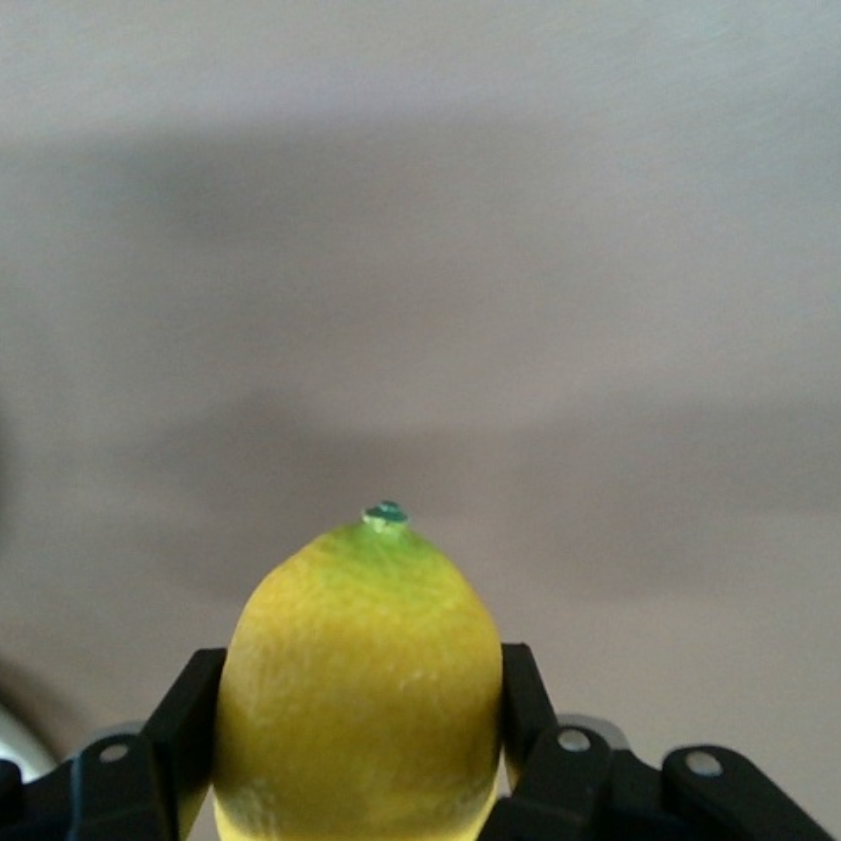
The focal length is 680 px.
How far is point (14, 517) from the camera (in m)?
0.28
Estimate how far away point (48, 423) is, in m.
0.26
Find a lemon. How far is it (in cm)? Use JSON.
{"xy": [358, 705], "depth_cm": 12.3}
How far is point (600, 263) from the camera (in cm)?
20.6
